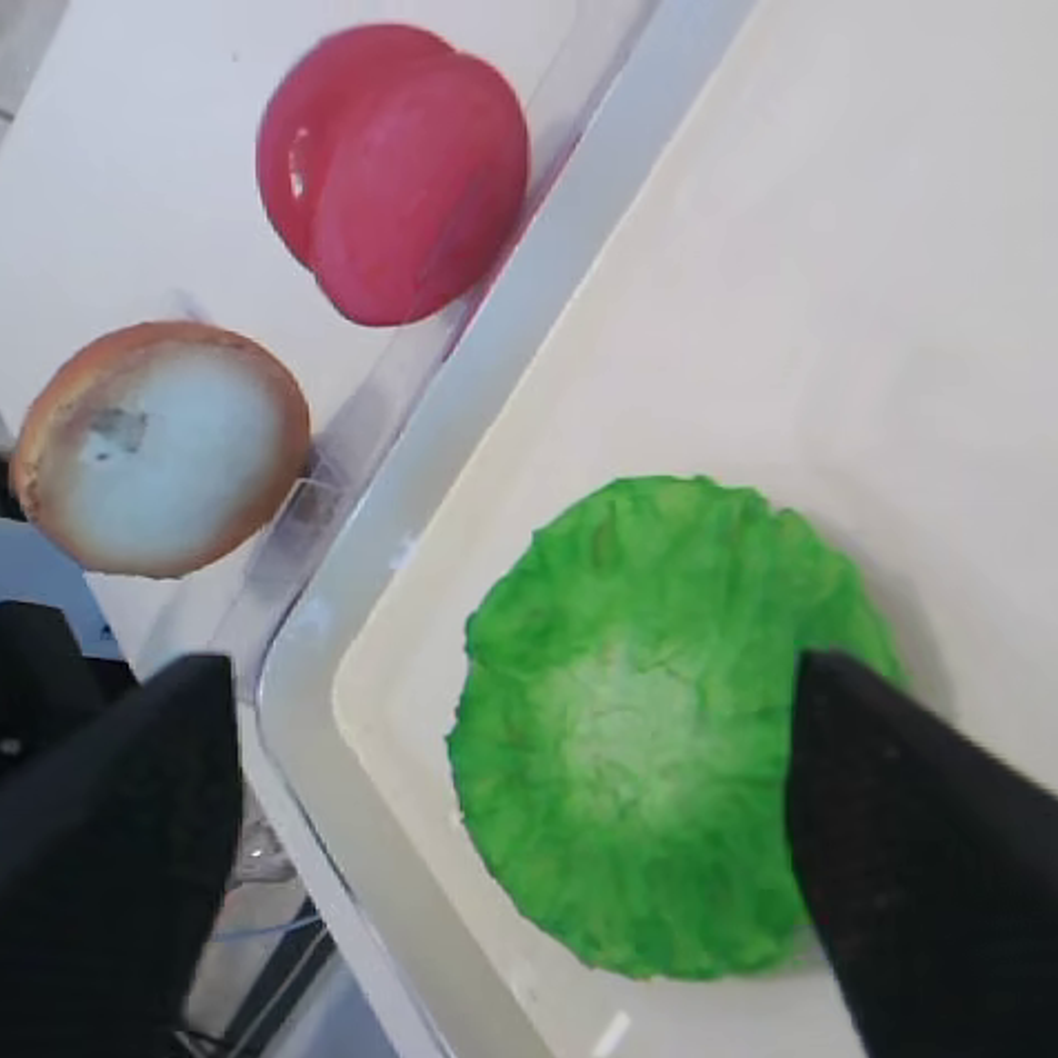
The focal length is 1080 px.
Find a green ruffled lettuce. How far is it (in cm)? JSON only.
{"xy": [621, 739], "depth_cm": 27.4}
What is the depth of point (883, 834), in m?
0.10
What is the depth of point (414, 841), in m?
0.33
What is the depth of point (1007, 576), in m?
0.24
